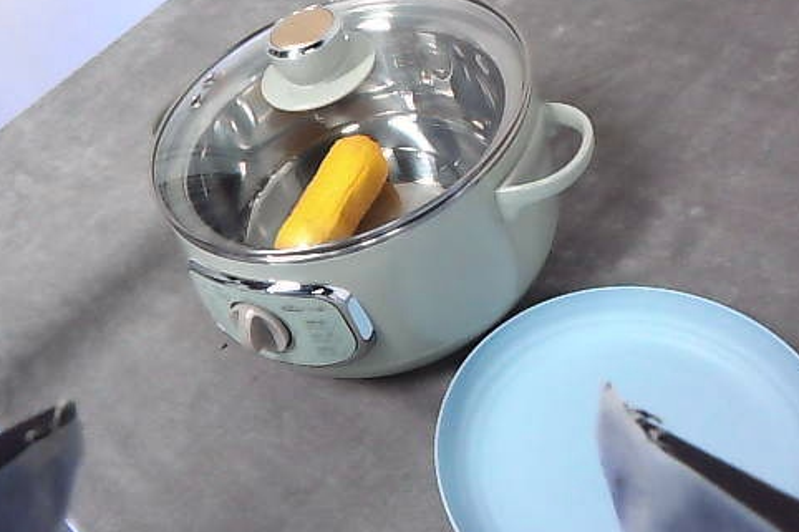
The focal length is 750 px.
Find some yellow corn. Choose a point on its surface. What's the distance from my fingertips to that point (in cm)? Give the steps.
Where the fingertips would meet: at (345, 421), depth ~ 13.4 cm
Yellow corn: at (345, 184), depth ~ 49.3 cm
Forward = object depth - fingertip depth = 49.3 - 13.4 = 35.9 cm
Right of the fingertips ~ 0.0 cm
Down from the fingertips ~ -8.7 cm
Distance = sqrt(forward**2 + right**2 + down**2) = sqrt(35.9**2 + 0.0**2 + (-8.7)**2) = 36.9 cm
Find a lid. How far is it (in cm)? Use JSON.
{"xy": [416, 68], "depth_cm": 52.2}
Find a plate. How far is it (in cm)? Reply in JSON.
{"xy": [519, 471], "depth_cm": 41.5}
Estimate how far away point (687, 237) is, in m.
0.49
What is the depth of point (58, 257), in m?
0.67
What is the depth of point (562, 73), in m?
0.62
